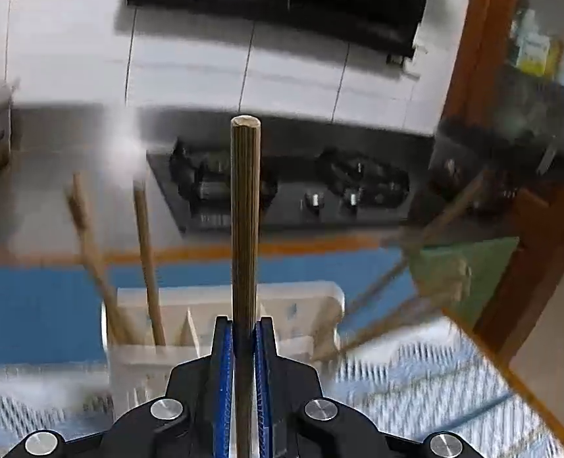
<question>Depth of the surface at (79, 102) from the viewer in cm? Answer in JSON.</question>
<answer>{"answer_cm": 91.9}</answer>
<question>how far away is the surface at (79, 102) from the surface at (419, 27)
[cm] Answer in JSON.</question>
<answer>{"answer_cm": 113.1}</answer>
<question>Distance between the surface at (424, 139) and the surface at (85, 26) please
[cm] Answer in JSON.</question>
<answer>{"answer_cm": 123.5}</answer>
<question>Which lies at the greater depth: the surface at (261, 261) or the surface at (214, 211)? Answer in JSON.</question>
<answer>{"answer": "surface at (214, 211)"}</answer>
